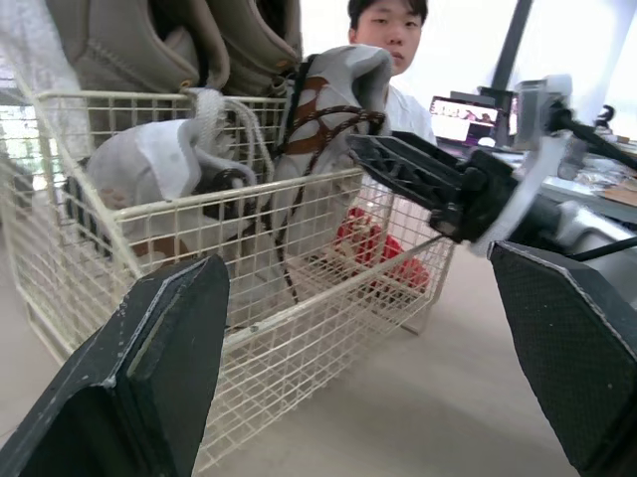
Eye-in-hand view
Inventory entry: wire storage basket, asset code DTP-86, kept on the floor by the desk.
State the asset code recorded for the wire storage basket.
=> The asset code is DTP-86.
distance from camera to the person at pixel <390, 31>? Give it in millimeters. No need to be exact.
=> 823 mm
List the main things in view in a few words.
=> Wire basket, shoes, person, robot arm, gripper jaws, screen
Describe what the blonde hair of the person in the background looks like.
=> The person's hair is black and short, not blonde.
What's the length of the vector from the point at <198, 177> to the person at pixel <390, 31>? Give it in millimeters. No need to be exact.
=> 776 mm
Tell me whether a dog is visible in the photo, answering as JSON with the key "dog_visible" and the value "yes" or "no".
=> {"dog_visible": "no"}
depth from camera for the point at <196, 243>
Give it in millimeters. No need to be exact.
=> 197 mm
